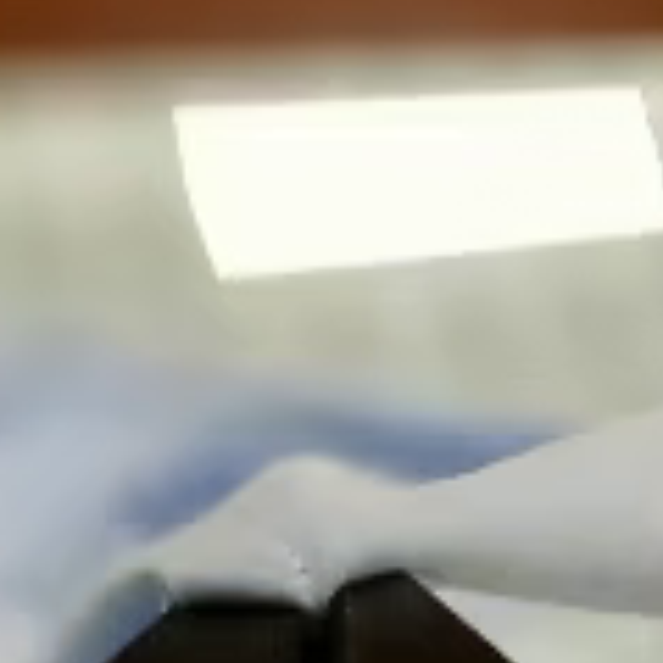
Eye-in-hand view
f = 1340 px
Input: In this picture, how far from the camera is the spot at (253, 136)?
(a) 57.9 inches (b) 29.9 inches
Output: b
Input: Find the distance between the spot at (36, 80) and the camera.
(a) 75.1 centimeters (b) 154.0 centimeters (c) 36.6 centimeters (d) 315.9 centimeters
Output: a
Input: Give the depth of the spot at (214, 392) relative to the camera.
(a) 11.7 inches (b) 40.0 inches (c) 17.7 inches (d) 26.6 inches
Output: d
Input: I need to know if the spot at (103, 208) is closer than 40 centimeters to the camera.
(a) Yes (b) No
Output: b
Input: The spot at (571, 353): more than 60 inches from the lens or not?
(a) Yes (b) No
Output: b
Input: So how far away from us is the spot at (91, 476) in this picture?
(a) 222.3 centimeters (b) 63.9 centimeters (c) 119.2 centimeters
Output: b
